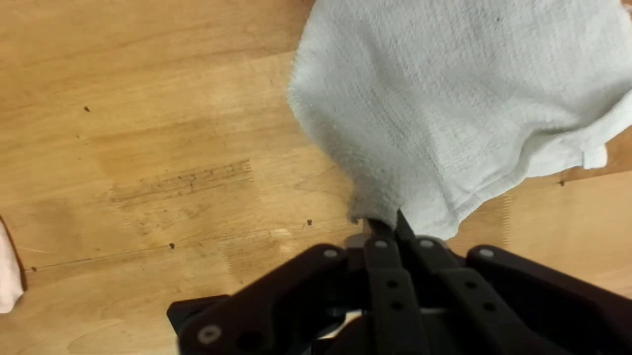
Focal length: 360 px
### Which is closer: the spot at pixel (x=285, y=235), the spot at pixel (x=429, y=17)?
the spot at pixel (x=429, y=17)

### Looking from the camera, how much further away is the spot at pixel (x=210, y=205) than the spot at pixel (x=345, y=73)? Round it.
about 9 cm

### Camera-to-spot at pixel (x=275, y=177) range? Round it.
about 32 cm

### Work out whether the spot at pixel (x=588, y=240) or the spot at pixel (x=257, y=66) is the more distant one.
the spot at pixel (x=588, y=240)

